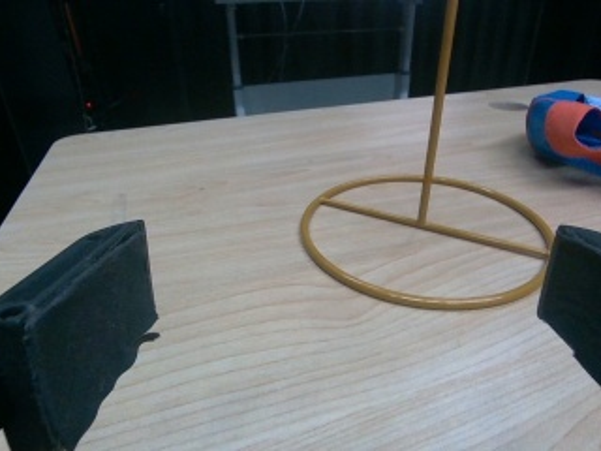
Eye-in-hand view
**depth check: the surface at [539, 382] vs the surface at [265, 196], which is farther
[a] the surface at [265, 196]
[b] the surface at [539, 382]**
a

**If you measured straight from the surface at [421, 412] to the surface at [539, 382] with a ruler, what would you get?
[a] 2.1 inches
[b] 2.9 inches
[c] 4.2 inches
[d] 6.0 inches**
a

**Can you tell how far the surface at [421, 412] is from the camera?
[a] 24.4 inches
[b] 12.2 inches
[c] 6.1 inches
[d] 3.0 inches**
c

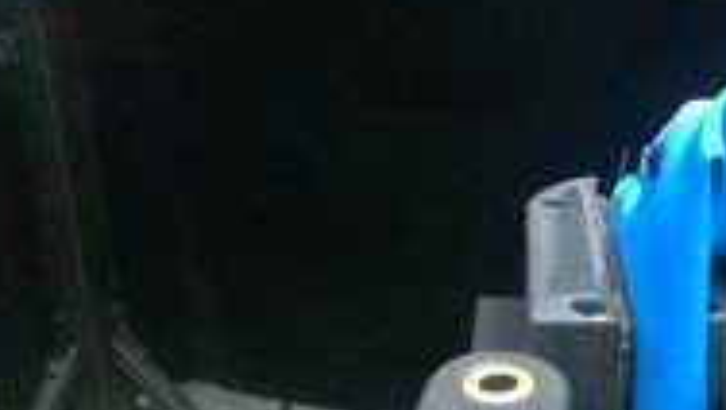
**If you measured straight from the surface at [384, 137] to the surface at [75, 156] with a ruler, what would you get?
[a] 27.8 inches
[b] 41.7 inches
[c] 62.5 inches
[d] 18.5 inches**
d

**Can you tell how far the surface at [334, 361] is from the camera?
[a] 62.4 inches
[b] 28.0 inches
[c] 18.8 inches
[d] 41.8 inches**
a

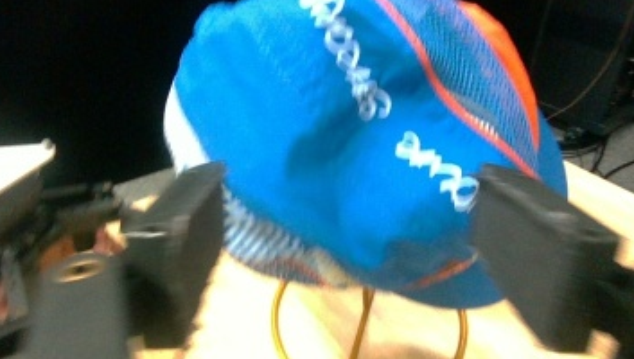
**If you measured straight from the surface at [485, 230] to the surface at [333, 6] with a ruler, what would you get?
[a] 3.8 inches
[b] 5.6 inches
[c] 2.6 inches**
a

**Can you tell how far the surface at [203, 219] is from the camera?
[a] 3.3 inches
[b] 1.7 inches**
a

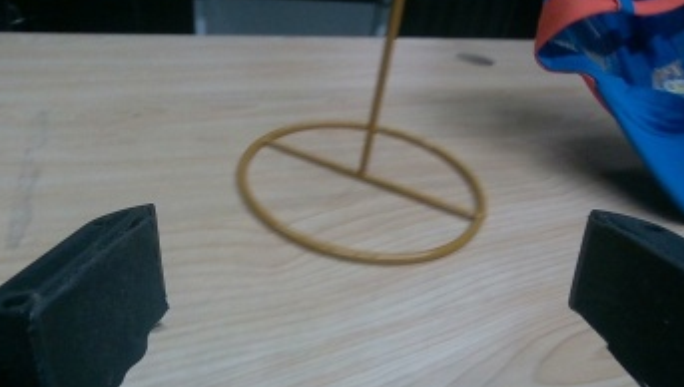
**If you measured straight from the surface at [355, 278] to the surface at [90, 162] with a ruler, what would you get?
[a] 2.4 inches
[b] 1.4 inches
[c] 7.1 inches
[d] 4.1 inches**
c

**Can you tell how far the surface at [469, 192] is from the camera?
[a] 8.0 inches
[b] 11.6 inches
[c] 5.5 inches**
b

